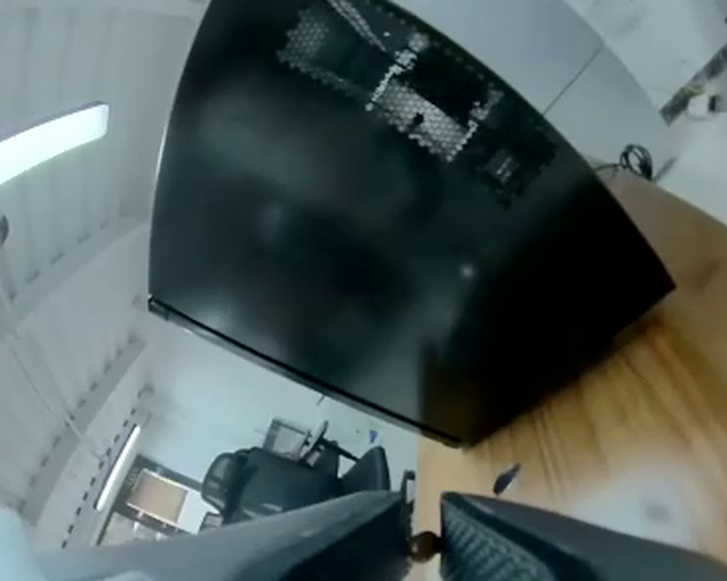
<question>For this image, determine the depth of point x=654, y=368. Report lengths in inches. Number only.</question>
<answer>7.8</answer>
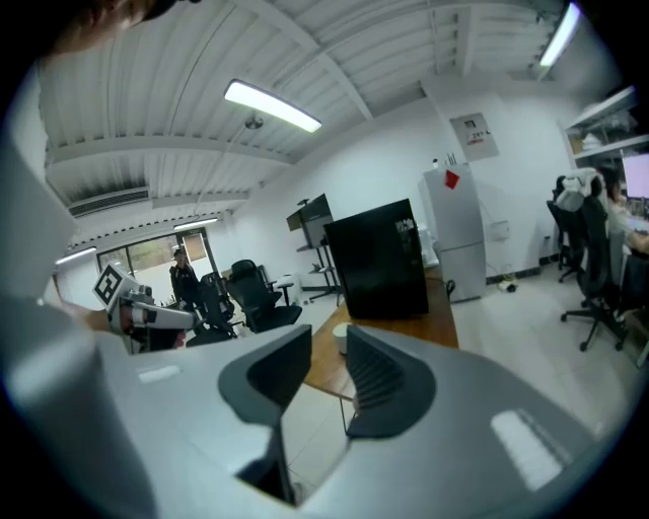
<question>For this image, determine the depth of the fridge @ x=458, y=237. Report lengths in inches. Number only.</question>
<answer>49.6</answer>
